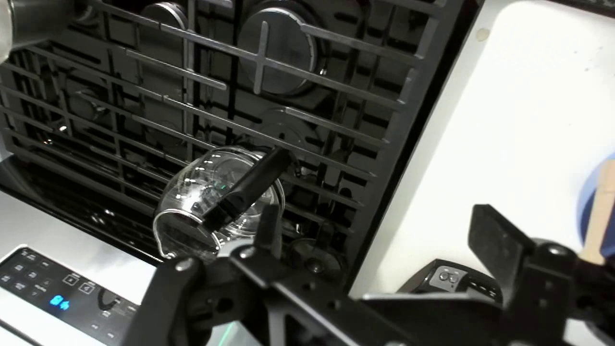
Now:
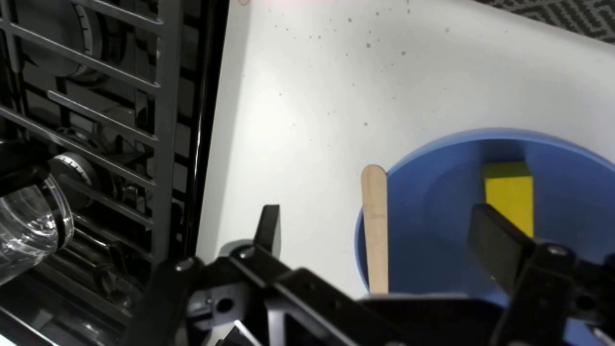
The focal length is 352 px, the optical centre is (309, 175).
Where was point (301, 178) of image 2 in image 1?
[500, 166]
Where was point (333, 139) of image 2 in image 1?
[537, 136]
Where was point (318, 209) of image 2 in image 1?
[510, 189]
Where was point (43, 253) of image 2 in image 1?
hidden
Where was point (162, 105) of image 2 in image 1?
[401, 117]
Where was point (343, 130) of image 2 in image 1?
[548, 130]
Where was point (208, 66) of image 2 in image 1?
[437, 85]
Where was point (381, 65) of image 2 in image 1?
[594, 83]
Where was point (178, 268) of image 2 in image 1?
on the gripper
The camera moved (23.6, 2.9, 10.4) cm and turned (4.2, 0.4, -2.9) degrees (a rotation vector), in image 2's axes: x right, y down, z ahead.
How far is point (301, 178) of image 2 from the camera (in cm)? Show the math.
Same point in image 1: (500, 166)
Lens distortion: small
Without the rotation = (500, 166) rotated by (-4.2, -0.4, 2.9) degrees = (497, 201)
Shift in x = 497 - 301 = 196 px
Pixels from centre = 497 - 309 = 188 px
Depth = (focal length · move right - pixels from centre · move ahead) / shift = (352 · 23.6 - 188 · 10.4) / 196 = (8307.2 - 1955.2) / 196 = 6352 / 196 = 32.4 cm
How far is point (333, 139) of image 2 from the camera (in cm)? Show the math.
Same point in image 1: (537, 136)
Lens distortion: small
Without the rotation = (537, 136) rotated by (-4.2, -0.4, 2.9) degrees = (534, 173)
Shift in x = 534 - 333 = 201 px
Pixels from centre = 534 - 309 = 225 px
Depth = (focal length · move right - pixels from centre · move ahead) / shift = (352 · 23.6 - 225 · 10.4) / 201 = (8307.2 - 2340) / 201 = 5967.2 / 201 = 29.7 cm
